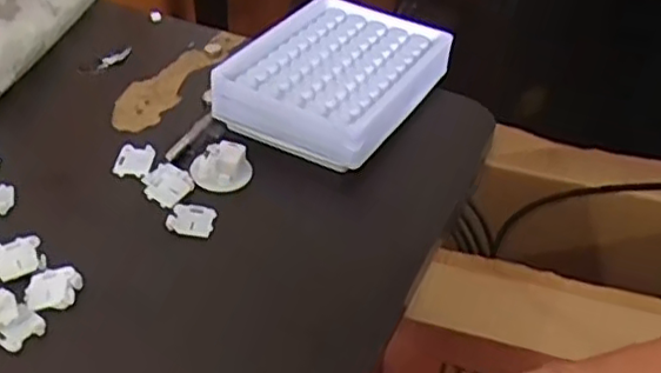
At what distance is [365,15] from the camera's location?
0.493 meters

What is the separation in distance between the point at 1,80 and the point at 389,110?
24.1 cm

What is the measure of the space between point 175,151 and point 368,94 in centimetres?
11.4

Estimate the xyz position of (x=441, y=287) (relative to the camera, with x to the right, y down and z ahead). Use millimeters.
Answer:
(88, 80, 591)

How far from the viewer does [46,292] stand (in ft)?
1.096

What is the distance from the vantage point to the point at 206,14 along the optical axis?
96.4cm

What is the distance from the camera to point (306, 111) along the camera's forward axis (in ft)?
1.323

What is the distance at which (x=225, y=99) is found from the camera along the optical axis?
42.5 centimetres

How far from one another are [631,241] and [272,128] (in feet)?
1.400

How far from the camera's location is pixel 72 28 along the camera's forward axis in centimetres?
53.7

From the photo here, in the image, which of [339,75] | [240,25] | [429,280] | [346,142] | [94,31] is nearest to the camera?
[346,142]

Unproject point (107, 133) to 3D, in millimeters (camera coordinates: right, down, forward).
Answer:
(-133, -31, 439)

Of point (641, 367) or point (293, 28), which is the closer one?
point (641, 367)

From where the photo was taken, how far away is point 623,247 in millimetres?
702

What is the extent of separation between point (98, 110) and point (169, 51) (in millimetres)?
77

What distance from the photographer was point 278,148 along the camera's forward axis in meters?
0.429

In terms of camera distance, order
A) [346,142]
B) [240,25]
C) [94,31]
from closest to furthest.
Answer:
[346,142]
[94,31]
[240,25]

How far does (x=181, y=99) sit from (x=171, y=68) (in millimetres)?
39

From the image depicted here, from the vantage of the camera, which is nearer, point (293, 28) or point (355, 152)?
point (355, 152)

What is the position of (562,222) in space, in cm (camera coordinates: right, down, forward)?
(21.6, 3.4, 69.7)

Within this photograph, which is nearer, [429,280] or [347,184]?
[347,184]

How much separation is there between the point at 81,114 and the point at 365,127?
18.0 centimetres

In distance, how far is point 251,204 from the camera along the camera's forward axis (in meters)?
0.402
